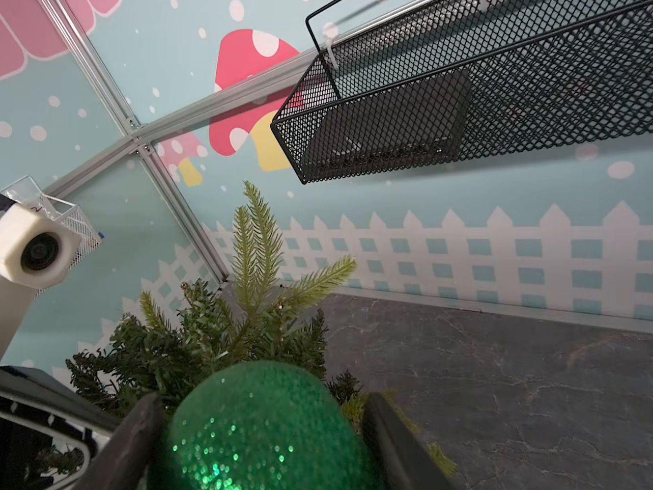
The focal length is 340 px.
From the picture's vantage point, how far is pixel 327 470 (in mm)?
72

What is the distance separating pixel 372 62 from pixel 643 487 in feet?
1.609

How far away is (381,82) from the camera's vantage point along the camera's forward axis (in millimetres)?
441

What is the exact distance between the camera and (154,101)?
2.185 feet

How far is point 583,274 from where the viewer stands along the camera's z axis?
21.16 inches

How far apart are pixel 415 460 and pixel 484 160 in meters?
0.485

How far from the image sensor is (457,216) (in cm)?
55.9

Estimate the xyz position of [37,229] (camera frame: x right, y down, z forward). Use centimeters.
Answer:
(-13.9, -0.7, 14.2)

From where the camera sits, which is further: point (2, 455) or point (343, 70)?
point (343, 70)

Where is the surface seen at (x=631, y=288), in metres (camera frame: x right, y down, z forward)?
(0.385, 0.049, 0.522)

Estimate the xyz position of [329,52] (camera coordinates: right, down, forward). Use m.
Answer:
(0.001, -0.229, 0.432)

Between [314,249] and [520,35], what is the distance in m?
0.481

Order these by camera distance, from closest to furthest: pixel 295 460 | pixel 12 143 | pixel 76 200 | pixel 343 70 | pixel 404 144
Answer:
pixel 295 460
pixel 404 144
pixel 343 70
pixel 12 143
pixel 76 200

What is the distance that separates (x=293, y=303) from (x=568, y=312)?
0.500 m

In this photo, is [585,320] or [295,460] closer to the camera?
[295,460]

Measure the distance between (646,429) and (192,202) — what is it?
33.02 inches

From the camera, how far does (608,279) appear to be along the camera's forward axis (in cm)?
52.7

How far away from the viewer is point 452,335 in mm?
584

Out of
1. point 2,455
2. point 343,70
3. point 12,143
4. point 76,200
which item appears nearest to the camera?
point 2,455

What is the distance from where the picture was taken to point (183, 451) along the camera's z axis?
7.0 cm

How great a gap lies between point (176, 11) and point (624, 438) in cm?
79.4

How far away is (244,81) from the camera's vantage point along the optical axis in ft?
1.716

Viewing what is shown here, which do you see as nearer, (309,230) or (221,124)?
(221,124)
